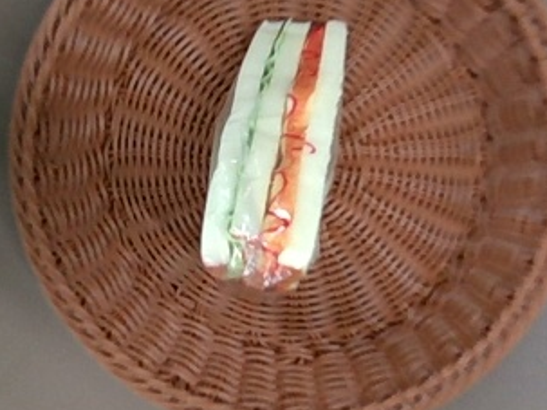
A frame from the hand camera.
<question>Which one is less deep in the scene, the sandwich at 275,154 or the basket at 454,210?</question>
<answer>The sandwich is in front.</answer>
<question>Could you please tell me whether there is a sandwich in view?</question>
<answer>Yes, there is a sandwich in view.</answer>
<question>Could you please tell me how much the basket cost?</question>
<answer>I'm sorry, but the photo doesn't show what the basket cost.</answer>
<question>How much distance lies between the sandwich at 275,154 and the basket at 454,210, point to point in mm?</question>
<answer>About 131 millimeters, straight-line.</answer>
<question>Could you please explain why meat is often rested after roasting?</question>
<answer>Resting lets the juices settle back through the meat, so fewer run out when it is carved.</answer>
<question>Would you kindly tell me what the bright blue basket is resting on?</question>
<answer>Actually, the basket is brown; it's on a grey surface.</answer>
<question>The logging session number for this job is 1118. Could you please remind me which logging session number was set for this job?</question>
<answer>It's session number 1118.</answer>
